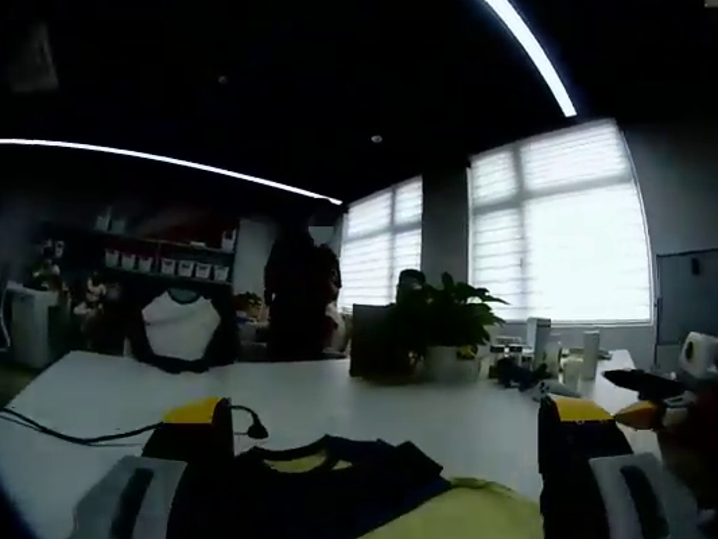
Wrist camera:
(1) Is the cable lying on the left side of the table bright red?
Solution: No, that cable is black.
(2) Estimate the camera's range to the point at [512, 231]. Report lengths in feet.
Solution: 7.6
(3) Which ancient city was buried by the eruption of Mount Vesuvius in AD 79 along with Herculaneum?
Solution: Pompeii was buried along with Herculaneum when Mount Vesuvius erupted in AD 79.
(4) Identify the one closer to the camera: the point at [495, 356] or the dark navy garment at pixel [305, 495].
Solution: dark navy garment at pixel [305, 495]
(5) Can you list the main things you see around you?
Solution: Table, shirt, potted plant, windows, shelves, ceiling lights, black cable
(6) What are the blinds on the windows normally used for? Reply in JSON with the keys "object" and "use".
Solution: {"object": "window blinds", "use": "controlling daylight and giving privacy"}
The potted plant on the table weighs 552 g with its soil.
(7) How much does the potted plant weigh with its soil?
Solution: 552 g
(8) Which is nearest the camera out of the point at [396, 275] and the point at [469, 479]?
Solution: point at [469, 479]
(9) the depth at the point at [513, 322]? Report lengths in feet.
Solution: 7.2
